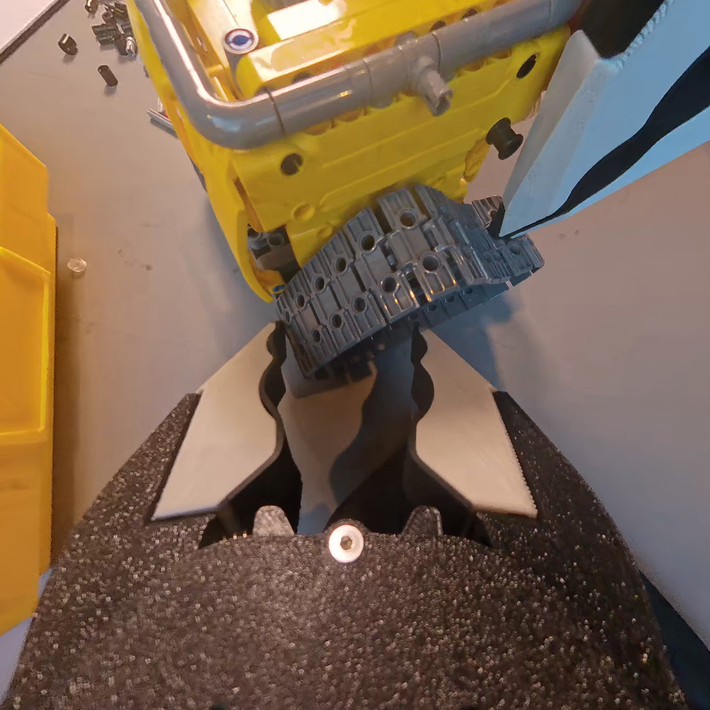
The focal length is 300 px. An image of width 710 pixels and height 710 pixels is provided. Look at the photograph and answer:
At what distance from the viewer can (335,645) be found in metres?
0.041

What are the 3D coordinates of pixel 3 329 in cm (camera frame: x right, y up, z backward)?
(-13.9, 1.0, -11.8)

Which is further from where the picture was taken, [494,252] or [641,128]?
[494,252]

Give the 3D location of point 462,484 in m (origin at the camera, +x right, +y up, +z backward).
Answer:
(0.024, -0.029, -0.066)

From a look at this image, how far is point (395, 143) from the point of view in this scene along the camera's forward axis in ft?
0.253

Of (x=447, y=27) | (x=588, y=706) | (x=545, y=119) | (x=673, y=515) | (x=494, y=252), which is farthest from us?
(x=673, y=515)

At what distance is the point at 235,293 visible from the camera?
0.171 meters

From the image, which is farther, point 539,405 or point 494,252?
point 539,405

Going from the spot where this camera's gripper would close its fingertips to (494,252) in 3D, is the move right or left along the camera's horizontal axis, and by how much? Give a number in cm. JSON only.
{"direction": "right", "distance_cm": 5.7}

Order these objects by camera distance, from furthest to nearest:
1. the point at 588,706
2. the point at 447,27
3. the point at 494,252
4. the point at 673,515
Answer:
the point at 673,515 > the point at 494,252 > the point at 447,27 > the point at 588,706

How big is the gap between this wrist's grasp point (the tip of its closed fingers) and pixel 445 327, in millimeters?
54

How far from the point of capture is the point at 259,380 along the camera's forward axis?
0.096 metres

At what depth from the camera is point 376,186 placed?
89mm

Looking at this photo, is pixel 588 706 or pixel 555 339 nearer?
pixel 588 706

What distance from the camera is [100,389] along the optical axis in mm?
156

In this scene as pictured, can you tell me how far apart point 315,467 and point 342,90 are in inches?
5.64

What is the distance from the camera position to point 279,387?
0.105 meters

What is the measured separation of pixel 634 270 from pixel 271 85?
22.3cm

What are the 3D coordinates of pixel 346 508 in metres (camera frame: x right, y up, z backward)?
(-0.004, -0.071, -0.137)

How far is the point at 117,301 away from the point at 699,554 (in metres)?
0.327

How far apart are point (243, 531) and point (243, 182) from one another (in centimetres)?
7.8

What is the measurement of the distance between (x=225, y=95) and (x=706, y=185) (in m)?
0.297

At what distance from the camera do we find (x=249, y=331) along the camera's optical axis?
16.6cm

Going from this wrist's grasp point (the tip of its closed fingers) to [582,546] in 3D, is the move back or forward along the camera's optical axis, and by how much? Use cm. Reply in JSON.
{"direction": "back", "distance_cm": 9.7}

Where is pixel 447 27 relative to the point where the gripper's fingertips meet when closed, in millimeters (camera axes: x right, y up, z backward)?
(19, 52, 92)

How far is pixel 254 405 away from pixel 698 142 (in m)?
0.147

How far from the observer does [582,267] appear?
0.592 ft
